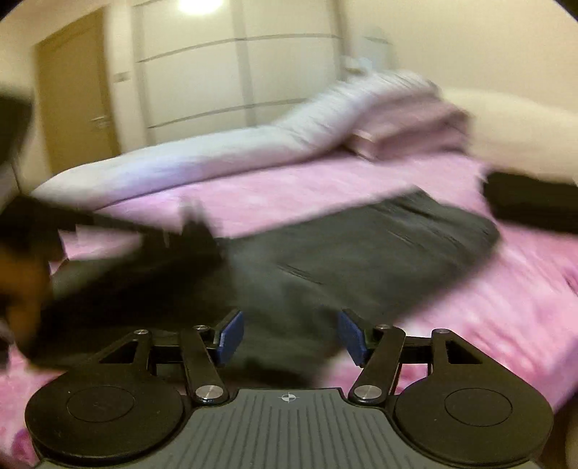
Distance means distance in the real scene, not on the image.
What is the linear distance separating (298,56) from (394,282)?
81.95 inches

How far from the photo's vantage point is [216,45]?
5.010ft

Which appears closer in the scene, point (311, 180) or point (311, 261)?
point (311, 261)

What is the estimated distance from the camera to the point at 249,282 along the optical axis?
10.50 inches

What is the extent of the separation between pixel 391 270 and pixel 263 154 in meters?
0.634

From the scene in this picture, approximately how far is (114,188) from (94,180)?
124 mm

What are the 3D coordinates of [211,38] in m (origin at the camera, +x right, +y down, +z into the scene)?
(-0.595, -1.588, 1.490)

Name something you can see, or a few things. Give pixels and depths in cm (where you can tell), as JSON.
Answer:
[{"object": "door", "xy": [76, 90]}, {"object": "jeans", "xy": [361, 253], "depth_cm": 29.4}, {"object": "wardrobe", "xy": [235, 72], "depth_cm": 166.8}]

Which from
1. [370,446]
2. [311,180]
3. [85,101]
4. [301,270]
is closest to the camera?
[370,446]

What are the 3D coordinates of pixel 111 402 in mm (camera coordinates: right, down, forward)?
(-43, 36, 46)

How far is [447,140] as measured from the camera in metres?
0.824

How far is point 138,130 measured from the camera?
5.607 feet

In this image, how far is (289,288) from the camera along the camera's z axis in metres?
0.253

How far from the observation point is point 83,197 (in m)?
0.704

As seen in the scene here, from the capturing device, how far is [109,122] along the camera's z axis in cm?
155.1

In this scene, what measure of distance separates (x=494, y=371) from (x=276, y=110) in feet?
7.032

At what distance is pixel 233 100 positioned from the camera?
178.1 centimetres

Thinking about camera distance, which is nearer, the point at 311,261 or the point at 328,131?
the point at 311,261
